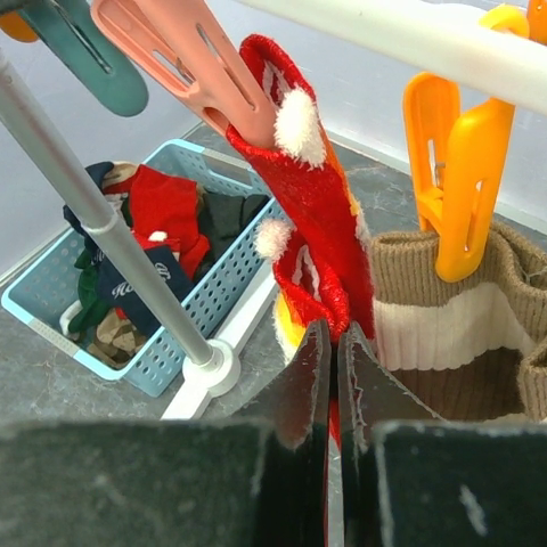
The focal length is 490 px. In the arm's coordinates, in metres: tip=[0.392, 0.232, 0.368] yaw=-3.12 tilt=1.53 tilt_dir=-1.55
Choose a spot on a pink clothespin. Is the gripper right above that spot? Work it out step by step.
Pink clothespin: at (231, 97)
Going straight down, the gripper lands at: (393, 536)
Error right in the image ≈ -0.019 m
Error up in the image ≈ 0.036 m
Image right, in the arm's axes = (cos(yaw), sin(yaw)) = (cos(-3.12), sin(-3.12)) = (-1.000, -0.022)
Image up, in the arm's axes = (-sin(yaw), cos(yaw)) = (0.022, -1.000)
Move = error right × image right + error up × image up = -0.019 × (-1.000, -0.022) + 0.036 × (0.022, -1.000) = (0.020, -0.036) m
Goal = tip + move = (0.392, 0.232) + (0.020, -0.036) = (0.412, 0.196) m
Length of the move = √(0.020² + (-0.036)²) = 0.041 m
Lined up (within 0.02 m)? 0.041 ≥ 0.02, so no
